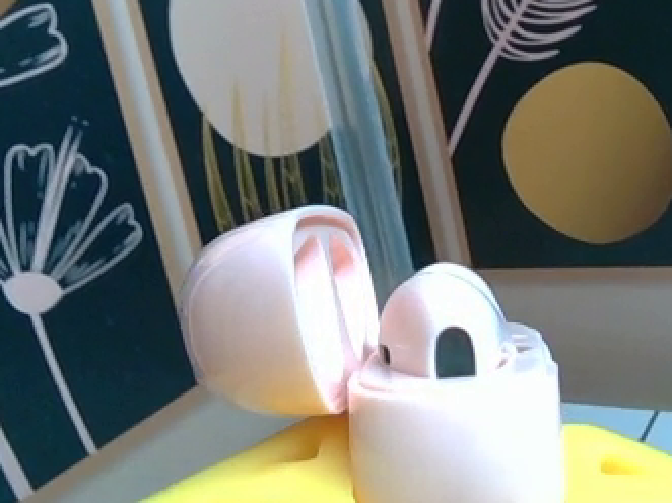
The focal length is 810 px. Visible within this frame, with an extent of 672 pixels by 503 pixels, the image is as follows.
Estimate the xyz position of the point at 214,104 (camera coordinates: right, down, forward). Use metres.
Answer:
(-0.110, -0.136, 0.751)

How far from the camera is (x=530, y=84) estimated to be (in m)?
0.76

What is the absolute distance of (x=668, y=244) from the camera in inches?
28.71

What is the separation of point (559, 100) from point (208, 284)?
28.26 inches

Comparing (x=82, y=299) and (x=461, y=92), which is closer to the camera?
(x=82, y=299)

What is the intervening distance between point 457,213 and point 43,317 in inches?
16.71

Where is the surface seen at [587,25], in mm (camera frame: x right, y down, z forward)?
(232, -209, 703)

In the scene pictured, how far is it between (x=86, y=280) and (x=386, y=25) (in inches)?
15.65

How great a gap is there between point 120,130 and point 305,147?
8.79 inches

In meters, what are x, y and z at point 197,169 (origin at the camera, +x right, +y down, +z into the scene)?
(-0.121, -0.075, 0.737)

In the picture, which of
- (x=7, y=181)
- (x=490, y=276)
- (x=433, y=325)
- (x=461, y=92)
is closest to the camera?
(x=433, y=325)

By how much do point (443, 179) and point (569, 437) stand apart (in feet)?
2.58

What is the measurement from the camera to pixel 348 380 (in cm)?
8.1

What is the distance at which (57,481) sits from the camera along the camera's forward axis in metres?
0.64

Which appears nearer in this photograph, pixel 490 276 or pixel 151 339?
pixel 151 339

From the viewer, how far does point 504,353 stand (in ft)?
0.25

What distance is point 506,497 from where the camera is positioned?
0.07 meters

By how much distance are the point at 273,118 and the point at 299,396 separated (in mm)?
747

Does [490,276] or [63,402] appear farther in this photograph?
[490,276]

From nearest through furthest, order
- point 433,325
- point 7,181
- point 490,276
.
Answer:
point 433,325
point 7,181
point 490,276

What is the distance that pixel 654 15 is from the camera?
66.3 cm

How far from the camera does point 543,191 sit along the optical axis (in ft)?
2.60

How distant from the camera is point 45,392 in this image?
62.9cm
